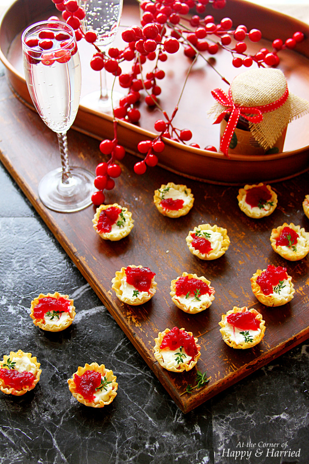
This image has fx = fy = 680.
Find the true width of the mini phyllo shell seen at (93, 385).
About 4.5 centimetres
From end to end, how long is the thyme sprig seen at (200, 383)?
About 3.0 centimetres
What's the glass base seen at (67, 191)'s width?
About 6.2 centimetres
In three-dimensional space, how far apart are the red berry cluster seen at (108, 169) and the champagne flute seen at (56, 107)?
About 10.9 centimetres
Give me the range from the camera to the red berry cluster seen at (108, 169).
About 73.7 centimetres
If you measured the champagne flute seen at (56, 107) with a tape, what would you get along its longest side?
About 18.2 centimetres
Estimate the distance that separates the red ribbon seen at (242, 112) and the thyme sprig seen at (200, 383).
About 28.0 centimetres
